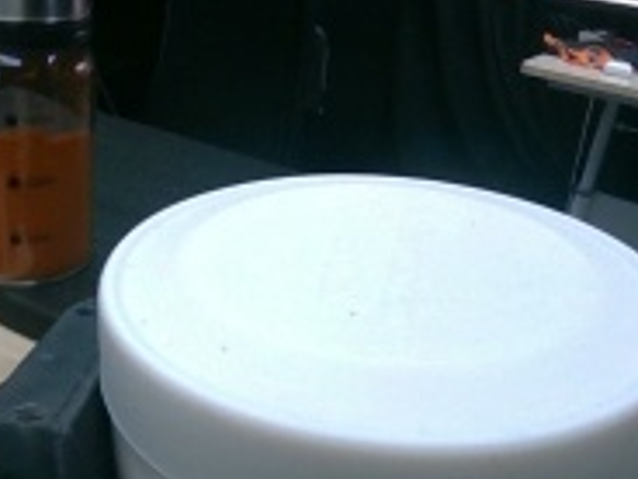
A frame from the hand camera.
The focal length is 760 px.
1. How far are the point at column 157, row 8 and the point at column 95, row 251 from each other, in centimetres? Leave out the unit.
162.5
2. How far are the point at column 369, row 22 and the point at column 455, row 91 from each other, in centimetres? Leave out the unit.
43.5
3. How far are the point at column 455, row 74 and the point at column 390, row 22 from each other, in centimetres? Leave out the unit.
26.4
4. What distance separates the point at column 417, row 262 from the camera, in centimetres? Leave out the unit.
7.9
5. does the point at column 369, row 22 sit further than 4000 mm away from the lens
Nope
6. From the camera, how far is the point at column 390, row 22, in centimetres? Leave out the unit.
218.7
